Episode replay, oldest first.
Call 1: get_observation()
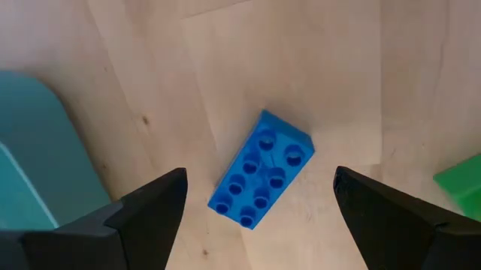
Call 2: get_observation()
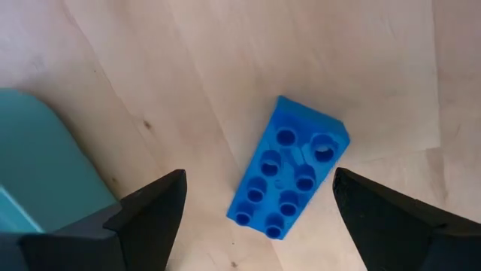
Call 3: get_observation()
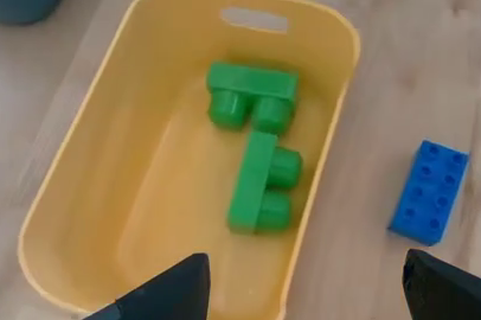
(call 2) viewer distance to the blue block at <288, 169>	0.12 meters
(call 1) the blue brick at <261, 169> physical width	0.03 meters
